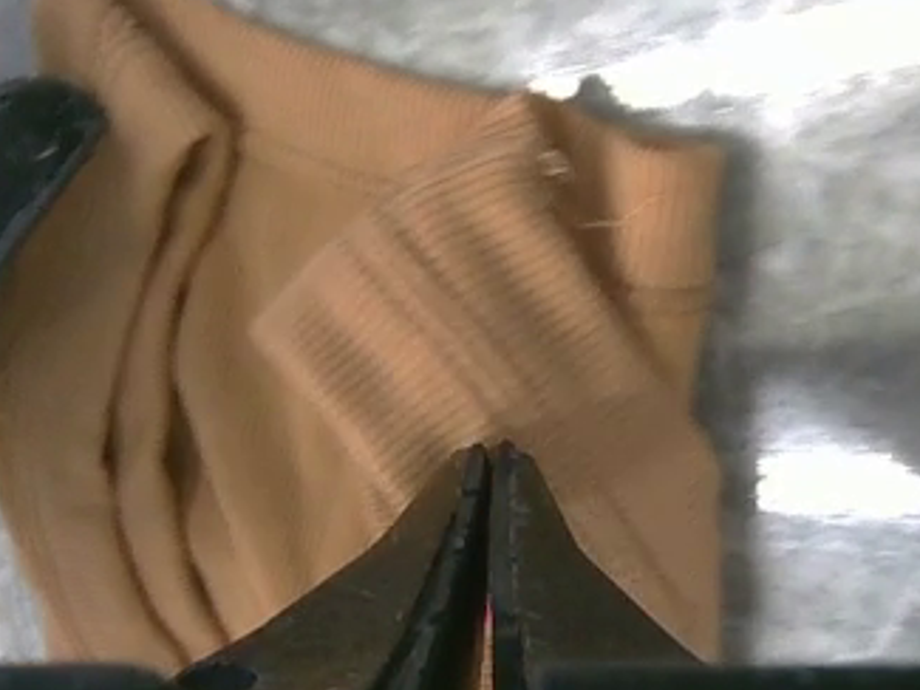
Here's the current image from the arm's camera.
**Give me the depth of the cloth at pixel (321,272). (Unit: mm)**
170 millimetres

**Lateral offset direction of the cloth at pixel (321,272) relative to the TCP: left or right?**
Left

